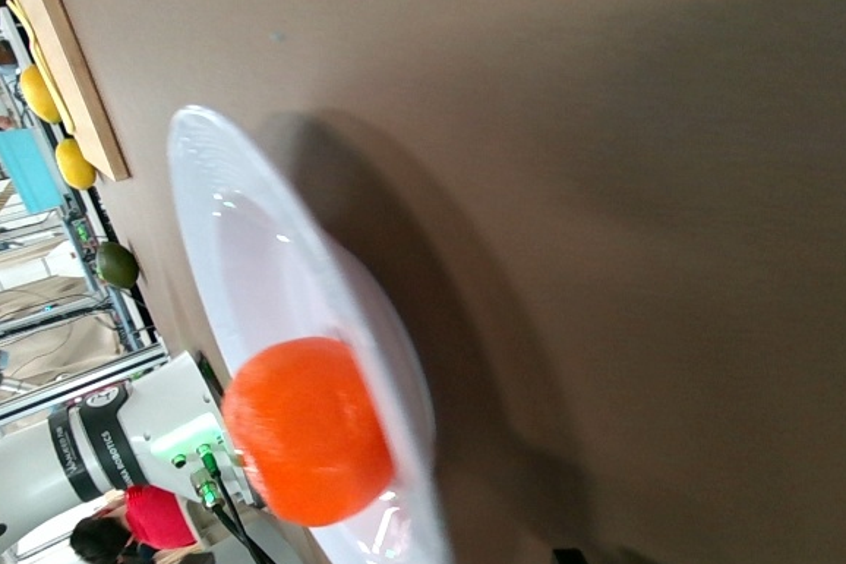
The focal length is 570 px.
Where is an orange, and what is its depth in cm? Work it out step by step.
Pixel: (297, 409)
Opposite edges: (272, 348), (341, 519)
Apparent span = √((341 − 272)² + (519 − 348)²) = 184 px
Actual span ≈ 7.1 cm
Distance = focal length × actual span ÷ apparent span = 570 × 7.1 ÷ 184 = 22.0 cm
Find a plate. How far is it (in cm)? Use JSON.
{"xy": [275, 280], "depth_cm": 25.6}
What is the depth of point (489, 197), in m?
0.132
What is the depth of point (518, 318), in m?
0.140
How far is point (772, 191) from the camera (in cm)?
8.0
